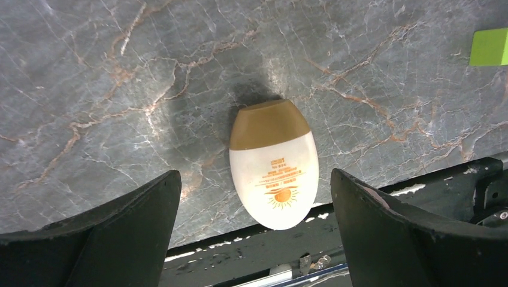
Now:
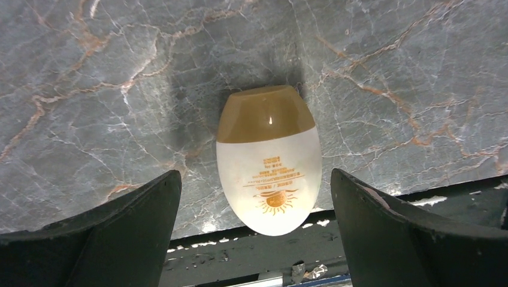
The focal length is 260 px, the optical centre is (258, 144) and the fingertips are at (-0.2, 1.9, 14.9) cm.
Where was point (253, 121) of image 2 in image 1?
[260, 130]
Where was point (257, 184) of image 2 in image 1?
[266, 183]
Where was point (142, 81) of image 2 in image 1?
[163, 104]
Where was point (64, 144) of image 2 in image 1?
[96, 163]
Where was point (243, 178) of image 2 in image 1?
[254, 178]
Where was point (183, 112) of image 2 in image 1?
[199, 128]
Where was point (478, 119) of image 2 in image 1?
[441, 116]
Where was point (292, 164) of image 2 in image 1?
[295, 163]
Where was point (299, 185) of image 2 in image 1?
[301, 182]
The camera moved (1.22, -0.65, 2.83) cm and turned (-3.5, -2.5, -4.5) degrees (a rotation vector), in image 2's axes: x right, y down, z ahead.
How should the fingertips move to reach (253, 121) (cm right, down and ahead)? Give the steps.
Match in image 1: (260, 130)
Lens distortion: small
Without the rotation = (260, 130) rotated by (3.5, 2.5, 4.5) degrees = (273, 115)
Disparity in x = 273 - 253 = 20 px
Pixels from centre = 273 - 258 = 15 px
Depth = (focal length × move right - pixels from centre × move ahead) / disparity = (260 × 1.22 - 15 × 2.83) / 20 = (317.2 - 42.45) / 20 = 274.75 / 20 = 13.7 cm
Right of the camera = (x - centre x) × depth / focal length = (253 - 258) × 13.7 / 260 = -0.3 cm
Down from the camera = (y - centre y) × depth / focal length = (121 - 144) × 13.7 / 260 = -1.2 cm
From the fingertips = (right, down, depth) - fingertips = (-0.3, -1.2, 13.7) - (-0.2, 1.9, 14.9) = (-0.1, -3.1, -1.2) cm
Is that point where the fingertips would close? no
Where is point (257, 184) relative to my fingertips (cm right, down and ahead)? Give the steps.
Match in image 1: (266, 183)
Lens distortion: small
Without the rotation = (266, 183) rotated by (3.5, 2.5, 4.5) degrees = (275, 168)
Disparity in x = 275 - 257 = 18 px
Pixels from centre = 275 - 258 = 17 px
Depth = (focal length × move right - pixels from centre × move ahead) / disparity = (260 × 1.22 - 17 × 2.83) / 18 = (317.2 - 48.11) / 18 = 269.09 / 18 = 14.9 cm
Right of the camera = (x - centre x) × depth / focal length = (257 - 258) × 14.9 / 260 = -0.1 cm
Down from the camera = (y - centre y) × depth / focal length = (184 - 144) × 14.9 / 260 = 2.3 cm
From the fingertips = (right, down, depth) - fingertips = (-0.1, 2.3, 14.9) - (-0.2, 1.9, 14.9) = (0.1, 0.4, 0.0) cm
Is that point where the fingertips would close? yes
